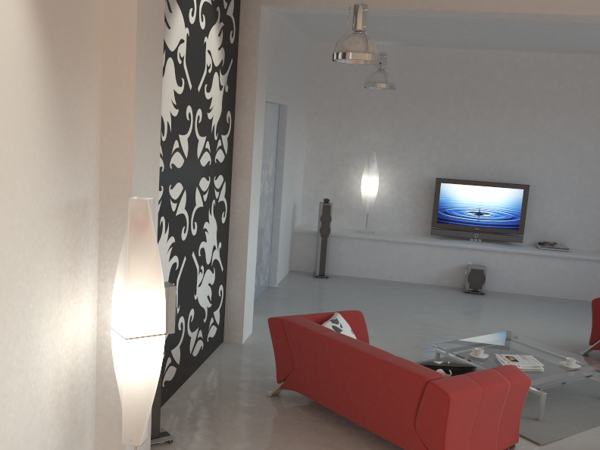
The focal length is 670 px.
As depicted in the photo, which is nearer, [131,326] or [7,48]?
[7,48]

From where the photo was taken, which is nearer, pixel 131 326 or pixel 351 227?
pixel 131 326

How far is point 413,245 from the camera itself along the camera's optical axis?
10.0 meters

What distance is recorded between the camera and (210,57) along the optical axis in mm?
5599

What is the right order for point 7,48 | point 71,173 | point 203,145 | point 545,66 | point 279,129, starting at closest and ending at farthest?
point 7,48, point 71,173, point 203,145, point 279,129, point 545,66

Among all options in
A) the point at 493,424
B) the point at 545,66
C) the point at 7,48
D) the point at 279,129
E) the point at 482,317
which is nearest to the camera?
the point at 7,48

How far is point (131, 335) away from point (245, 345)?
3.33m

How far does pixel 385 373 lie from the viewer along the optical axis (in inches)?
172

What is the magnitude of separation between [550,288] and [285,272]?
385 cm

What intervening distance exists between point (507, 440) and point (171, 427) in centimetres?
236

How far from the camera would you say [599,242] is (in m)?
10.1

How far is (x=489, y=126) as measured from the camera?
10.2 m

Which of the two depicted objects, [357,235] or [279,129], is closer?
[279,129]

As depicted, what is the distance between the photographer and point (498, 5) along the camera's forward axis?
5.94 meters

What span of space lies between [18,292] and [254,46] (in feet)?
12.9

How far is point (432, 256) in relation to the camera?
10.0 m

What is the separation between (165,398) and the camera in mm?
5223

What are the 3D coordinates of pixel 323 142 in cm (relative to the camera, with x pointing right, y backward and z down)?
(36, -1067, -130)

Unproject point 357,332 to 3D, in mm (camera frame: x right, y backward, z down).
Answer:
(480, -5634, 907)

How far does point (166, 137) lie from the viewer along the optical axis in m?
4.76

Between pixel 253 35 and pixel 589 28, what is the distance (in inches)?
156

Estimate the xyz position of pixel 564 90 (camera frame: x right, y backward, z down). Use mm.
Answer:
(3871, -9961, -1971)

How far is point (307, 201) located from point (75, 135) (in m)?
7.46
